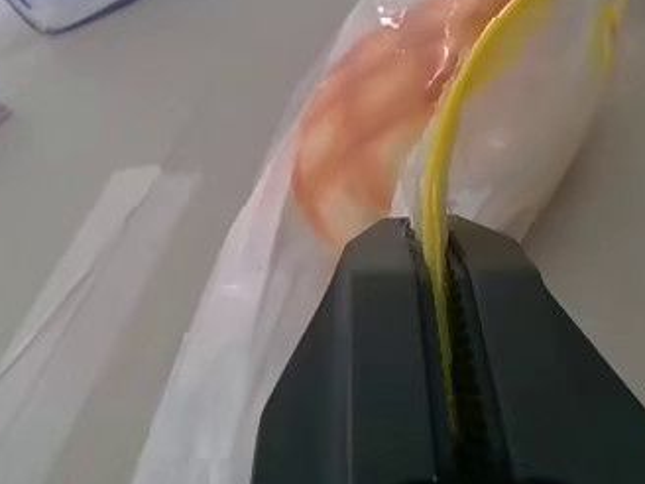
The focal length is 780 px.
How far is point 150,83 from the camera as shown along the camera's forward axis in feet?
1.271

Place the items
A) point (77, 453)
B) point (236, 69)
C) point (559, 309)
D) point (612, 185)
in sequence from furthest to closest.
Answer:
point (236, 69)
point (77, 453)
point (612, 185)
point (559, 309)

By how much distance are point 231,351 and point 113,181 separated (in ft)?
0.460

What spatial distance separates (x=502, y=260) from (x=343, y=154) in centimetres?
12.5

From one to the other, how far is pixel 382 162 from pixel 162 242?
122mm

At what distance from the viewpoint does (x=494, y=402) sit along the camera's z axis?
2.60 inches

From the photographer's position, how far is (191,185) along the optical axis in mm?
302

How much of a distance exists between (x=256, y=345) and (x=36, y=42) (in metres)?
0.385

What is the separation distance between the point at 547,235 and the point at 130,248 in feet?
0.537

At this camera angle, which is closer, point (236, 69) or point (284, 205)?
point (284, 205)

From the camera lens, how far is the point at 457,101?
0.105 metres

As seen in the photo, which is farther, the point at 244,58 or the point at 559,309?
the point at 244,58

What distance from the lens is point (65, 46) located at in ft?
1.606

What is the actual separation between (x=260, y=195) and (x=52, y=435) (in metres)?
0.100

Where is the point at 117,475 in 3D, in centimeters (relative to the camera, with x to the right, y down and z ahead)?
(-5.7, 6.4, 22.2)

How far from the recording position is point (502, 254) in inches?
3.21

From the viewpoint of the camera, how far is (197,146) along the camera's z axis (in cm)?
31.9

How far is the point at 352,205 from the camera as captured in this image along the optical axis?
0.195 meters

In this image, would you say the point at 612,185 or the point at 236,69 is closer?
the point at 612,185

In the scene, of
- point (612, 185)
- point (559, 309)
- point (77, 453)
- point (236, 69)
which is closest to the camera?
point (559, 309)

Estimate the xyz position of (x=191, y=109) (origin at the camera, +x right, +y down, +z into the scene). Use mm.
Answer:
(-58, -59, 344)

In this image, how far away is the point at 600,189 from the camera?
19.5cm

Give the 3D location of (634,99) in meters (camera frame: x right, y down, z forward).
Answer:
(0.085, -0.039, 0.208)
